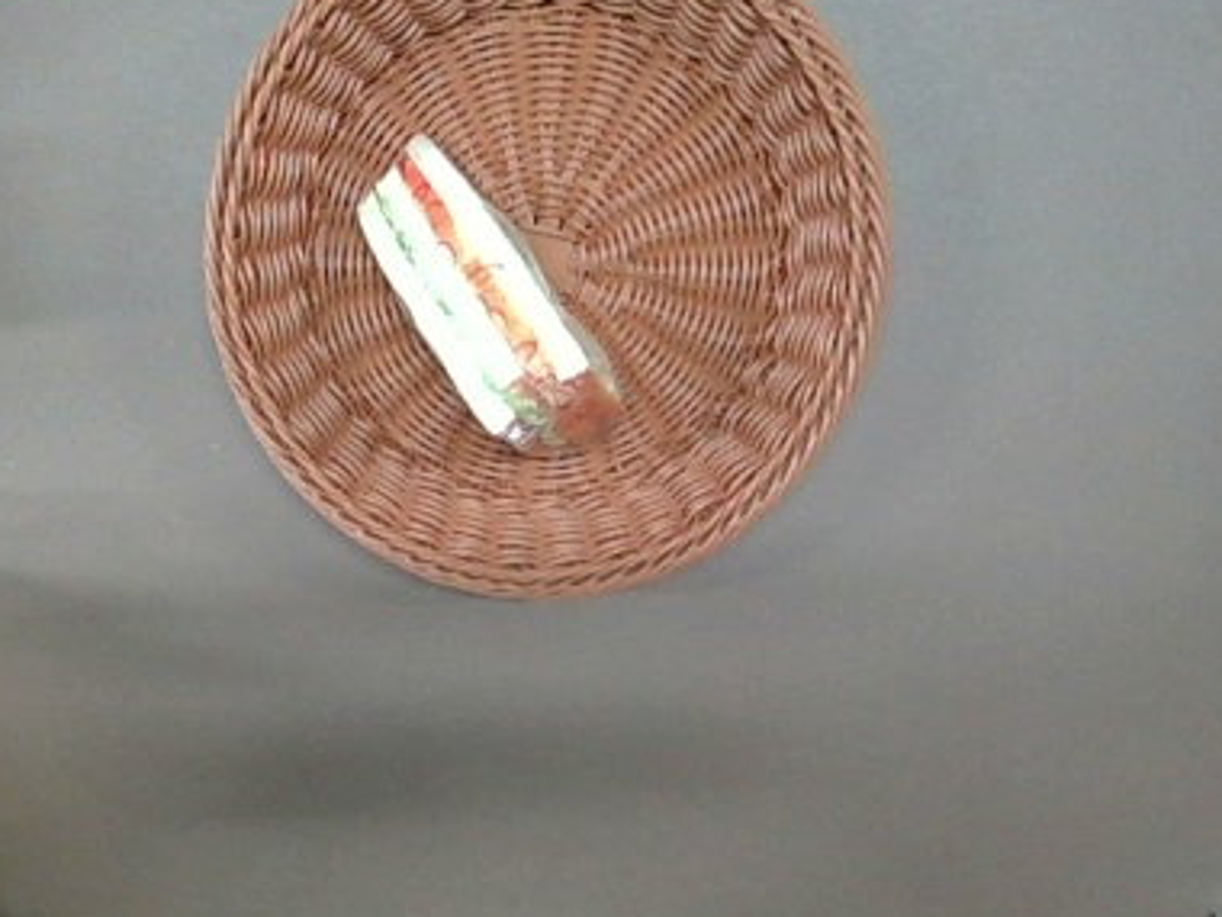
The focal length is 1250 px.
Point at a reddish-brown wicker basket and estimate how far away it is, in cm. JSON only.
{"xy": [599, 53], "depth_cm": 54.8}
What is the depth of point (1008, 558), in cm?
62.2
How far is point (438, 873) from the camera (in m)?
0.683
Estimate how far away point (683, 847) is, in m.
0.674
